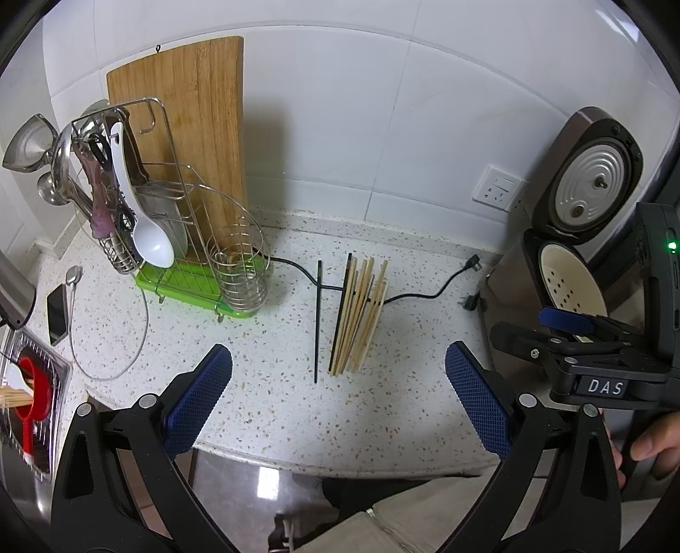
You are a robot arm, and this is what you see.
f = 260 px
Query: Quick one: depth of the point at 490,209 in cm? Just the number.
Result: 48.6
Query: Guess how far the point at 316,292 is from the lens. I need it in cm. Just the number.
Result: 50.0
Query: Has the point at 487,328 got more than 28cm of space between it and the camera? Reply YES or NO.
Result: YES.
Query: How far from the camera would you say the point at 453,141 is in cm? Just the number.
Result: 38.0
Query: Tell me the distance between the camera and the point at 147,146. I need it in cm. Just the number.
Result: 27.5
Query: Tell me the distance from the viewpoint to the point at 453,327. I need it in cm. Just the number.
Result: 49.0
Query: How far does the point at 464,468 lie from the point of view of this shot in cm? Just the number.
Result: 32.7
